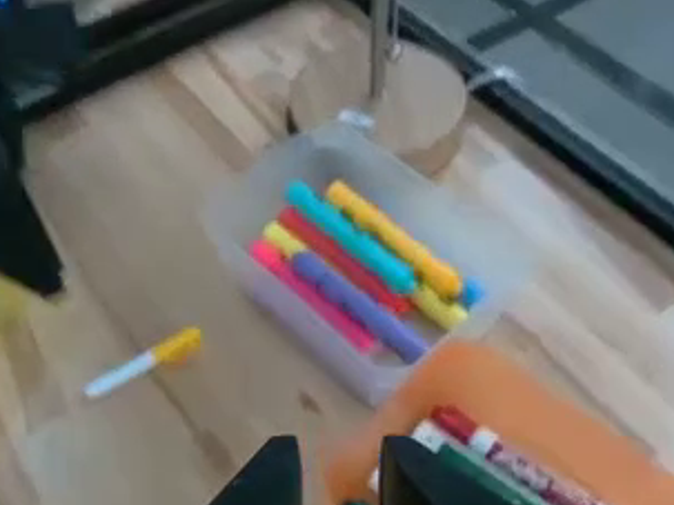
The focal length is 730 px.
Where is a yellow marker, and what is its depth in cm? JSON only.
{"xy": [434, 270], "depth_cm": 47.9}
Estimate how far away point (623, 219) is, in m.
0.527
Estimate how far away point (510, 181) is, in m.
0.555
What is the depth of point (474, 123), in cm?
59.3
